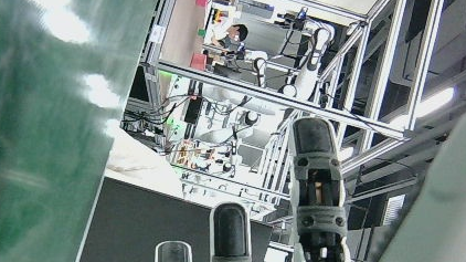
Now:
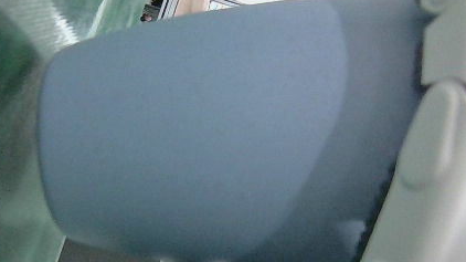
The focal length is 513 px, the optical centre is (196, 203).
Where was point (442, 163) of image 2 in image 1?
moved
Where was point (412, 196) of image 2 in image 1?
moved
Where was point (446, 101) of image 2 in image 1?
moved
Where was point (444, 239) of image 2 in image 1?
moved
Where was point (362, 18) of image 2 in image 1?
out of view
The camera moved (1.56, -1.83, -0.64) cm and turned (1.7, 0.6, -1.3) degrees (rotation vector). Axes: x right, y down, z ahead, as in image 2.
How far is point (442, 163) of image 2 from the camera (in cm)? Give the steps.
Same point in image 1: it moved, so can't triangulate
Depth ≈ 7.0 cm
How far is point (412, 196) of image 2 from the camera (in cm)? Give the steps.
Same point in image 1: it moved, so can't triangulate
Depth ≈ 7.3 cm
